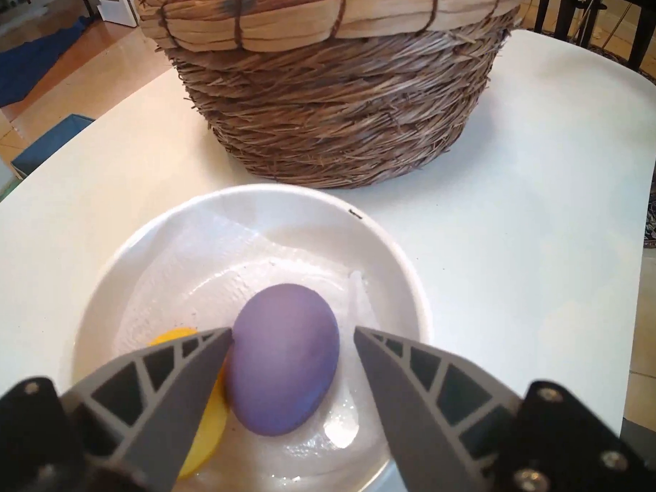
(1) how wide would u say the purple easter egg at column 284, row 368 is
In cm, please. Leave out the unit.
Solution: 3.8
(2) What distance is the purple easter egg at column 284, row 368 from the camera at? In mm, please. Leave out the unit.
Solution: 109
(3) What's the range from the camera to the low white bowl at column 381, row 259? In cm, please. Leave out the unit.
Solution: 14.2
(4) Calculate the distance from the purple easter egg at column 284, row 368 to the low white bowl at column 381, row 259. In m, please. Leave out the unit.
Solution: 0.060
